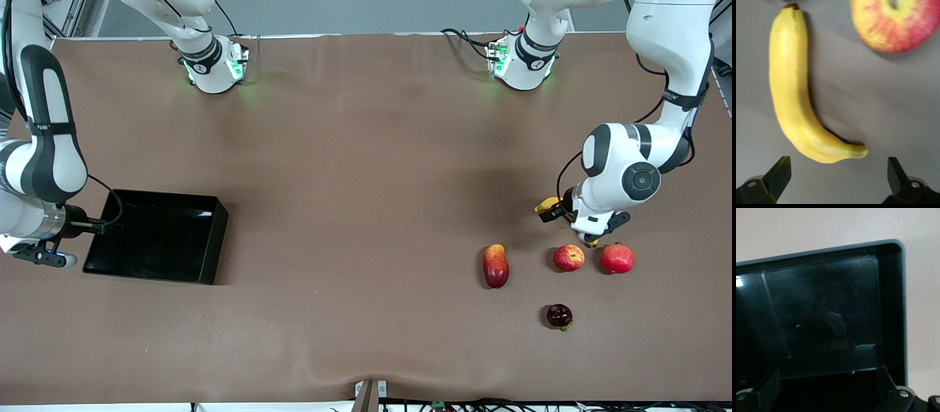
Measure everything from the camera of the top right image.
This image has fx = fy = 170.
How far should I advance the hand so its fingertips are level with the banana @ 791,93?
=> About 20 millimetres
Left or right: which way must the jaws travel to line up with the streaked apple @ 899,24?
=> Right
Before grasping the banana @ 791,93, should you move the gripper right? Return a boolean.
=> False
